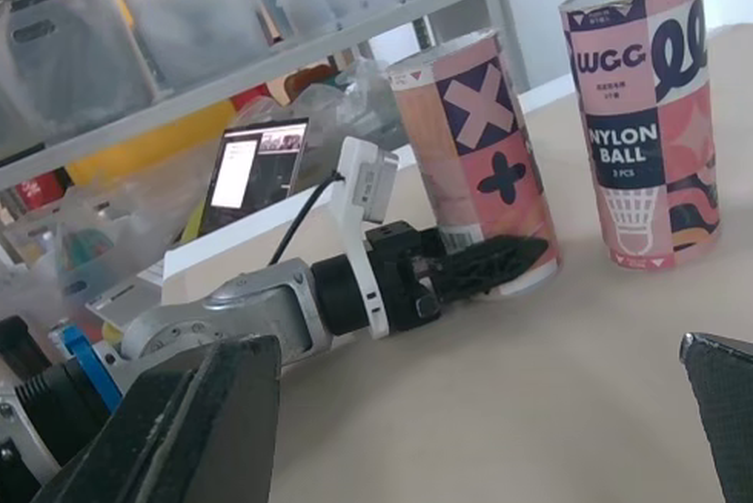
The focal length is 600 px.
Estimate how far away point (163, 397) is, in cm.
7.0
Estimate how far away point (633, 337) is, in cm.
29.2
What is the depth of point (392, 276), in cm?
34.9
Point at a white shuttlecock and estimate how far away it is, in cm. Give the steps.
Position in the image: (630, 206)
Endpoints: (630, 189), (630, 253)
Size in the image = 253 - 189 = 64 px
Physical size ≈ 3.6 cm
Distance from the camera = focal length × physical size / size in the image = 600 × 3.6 / 64 = 33.8 cm
